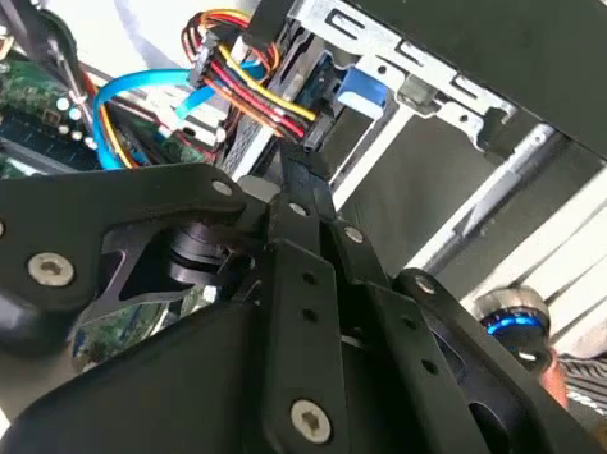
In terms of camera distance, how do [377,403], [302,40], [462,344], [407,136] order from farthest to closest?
[407,136] > [302,40] > [462,344] > [377,403]

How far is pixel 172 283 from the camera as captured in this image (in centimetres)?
10.6

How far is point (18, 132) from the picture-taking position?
12.27 inches

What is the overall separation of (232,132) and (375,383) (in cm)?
20.6

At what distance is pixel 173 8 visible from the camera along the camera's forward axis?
1.004 ft

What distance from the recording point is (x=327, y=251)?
12.7 centimetres

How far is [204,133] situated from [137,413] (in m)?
0.307

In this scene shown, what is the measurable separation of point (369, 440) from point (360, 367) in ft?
0.050

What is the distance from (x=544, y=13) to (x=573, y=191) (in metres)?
0.067

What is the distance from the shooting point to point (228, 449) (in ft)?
0.208

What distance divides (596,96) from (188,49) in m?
0.140

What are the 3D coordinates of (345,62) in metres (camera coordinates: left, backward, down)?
(-0.014, -0.175, -0.057)

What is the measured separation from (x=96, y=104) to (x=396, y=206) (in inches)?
6.84

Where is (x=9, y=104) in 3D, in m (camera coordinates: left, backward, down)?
(0.197, -0.319, -0.082)

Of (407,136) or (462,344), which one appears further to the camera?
(407,136)

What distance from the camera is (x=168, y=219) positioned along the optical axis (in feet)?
0.317

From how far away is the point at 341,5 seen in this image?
0.492 feet

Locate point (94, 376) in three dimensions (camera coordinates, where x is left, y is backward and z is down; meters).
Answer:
(0.026, -0.063, 0.019)

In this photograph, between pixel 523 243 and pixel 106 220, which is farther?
pixel 523 243

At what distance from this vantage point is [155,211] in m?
0.093

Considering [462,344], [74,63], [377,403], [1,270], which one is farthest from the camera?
[74,63]

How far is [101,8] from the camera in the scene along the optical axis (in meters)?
0.303
